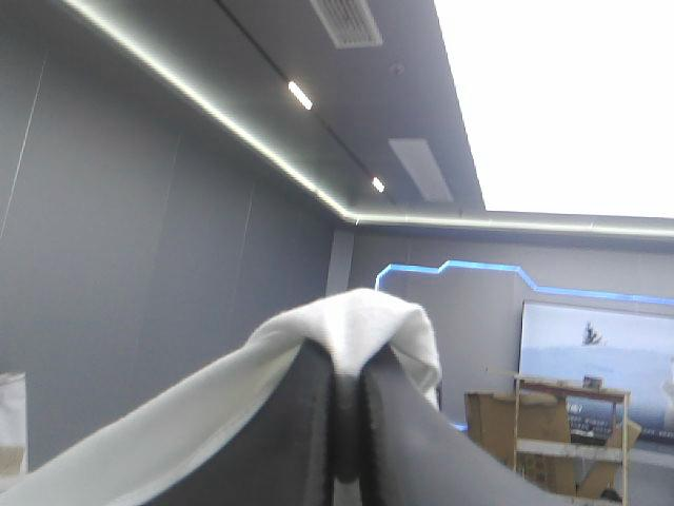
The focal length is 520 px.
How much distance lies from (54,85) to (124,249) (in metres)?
1.002

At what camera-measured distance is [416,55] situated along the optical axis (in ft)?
7.897

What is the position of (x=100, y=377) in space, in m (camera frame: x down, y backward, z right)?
(0.875, -3.057, -1.377)

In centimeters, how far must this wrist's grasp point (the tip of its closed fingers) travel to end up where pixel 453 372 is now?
531.4

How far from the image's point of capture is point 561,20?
6.649 ft

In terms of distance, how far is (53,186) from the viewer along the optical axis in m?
2.670

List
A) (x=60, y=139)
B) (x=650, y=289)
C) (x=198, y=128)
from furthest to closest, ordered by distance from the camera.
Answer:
(x=650, y=289)
(x=198, y=128)
(x=60, y=139)

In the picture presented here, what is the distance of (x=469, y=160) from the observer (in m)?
3.635

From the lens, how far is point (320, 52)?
249.2cm

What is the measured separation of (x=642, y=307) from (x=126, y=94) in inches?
178.14

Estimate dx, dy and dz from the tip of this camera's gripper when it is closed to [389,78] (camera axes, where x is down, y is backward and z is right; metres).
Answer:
(-0.792, -2.532, 0.265)

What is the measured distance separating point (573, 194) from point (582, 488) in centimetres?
217.3

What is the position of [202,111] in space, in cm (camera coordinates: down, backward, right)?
(-72.7, -325.4, -83.7)

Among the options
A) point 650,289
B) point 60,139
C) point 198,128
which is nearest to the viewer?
point 60,139

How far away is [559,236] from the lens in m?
5.036

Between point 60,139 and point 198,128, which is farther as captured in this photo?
point 198,128

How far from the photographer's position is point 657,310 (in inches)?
181.61

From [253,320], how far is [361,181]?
1.588 meters

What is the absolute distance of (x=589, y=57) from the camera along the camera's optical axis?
2.242 meters

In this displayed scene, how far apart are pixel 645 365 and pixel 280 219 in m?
3.430

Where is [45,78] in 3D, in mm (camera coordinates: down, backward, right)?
(-733, -2580, -1430)

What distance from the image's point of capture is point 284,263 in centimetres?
515.4

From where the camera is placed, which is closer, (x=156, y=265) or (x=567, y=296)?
(x=156, y=265)

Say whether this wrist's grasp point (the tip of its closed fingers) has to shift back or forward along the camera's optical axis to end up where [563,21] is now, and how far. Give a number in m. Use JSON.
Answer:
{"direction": "forward", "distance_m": 1.909}

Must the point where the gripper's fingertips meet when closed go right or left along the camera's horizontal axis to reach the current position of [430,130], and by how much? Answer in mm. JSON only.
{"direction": "right", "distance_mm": 576}

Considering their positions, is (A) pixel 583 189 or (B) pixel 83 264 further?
(A) pixel 583 189

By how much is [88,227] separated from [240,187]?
62.46 inches
